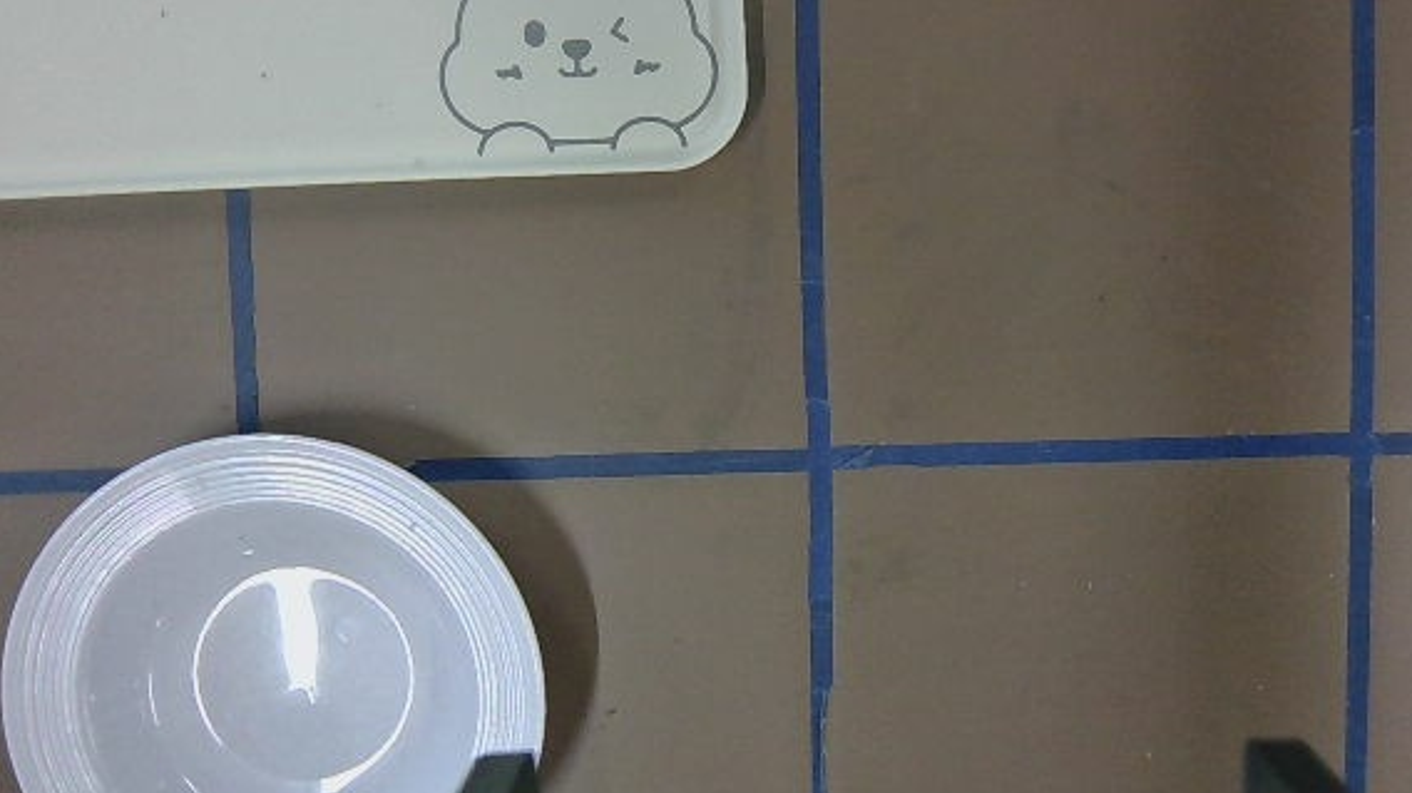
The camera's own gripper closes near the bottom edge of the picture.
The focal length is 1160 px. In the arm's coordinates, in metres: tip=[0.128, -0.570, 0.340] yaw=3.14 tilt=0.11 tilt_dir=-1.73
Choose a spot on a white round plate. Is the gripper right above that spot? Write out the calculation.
White round plate: at (272, 647)
Where the gripper would land: (816, 484)
Error right in the picture ≈ -0.239 m
Error up in the picture ≈ -0.065 m
Picture right, in the arm's axes = (cos(yaw), sin(yaw)) = (cos(3.14), sin(3.14)) = (-1.000, 0.002)
Picture up, in the arm's axes = (-sin(yaw), cos(yaw)) = (-0.002, -1.000)
Move = error right * picture right + error up * picture up = -0.239 * (-1.000, 0.002) + (-0.065) * (-0.002, -1.000) = (0.239, 0.065) m
New position = tip + move = (0.128, -0.570) + (0.239, 0.065) = (0.367, -0.505) m
Distance to move = sqrt(0.239^2 + 0.065^2) = 0.248 m
Lined up (within 0.02 m)? 0.248 >= 0.02, so no
